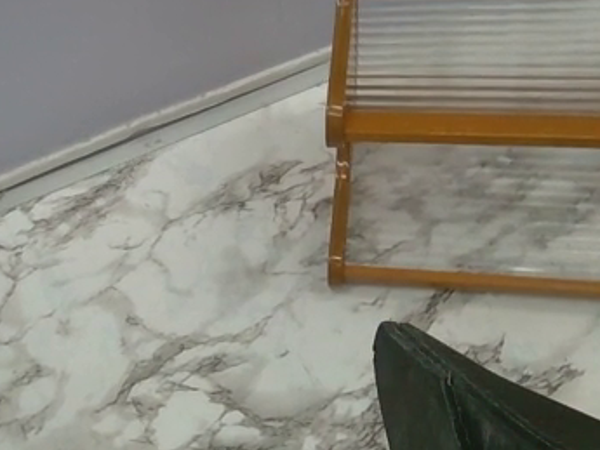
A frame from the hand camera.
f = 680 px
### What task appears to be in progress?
Unclear; possibly approaching the rack

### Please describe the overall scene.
A rack with an orange-brown frame and clear, ribbed panels stands on a white surface with grey marble-like veining. A plain greyish wall with a pale strip along its base is at the upper left, and a dark gripper part extends in from the lower right.

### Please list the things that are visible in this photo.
Brown-framed rack, marble-patterned surface, plain wall, dark gripper part

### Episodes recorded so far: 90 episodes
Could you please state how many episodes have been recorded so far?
A total of 90 episodes have been recorded so far.

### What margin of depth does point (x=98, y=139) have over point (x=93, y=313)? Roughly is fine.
9 cm

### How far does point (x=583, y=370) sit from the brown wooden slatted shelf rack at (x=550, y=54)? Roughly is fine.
28 cm

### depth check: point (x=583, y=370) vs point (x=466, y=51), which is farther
point (x=466, y=51)

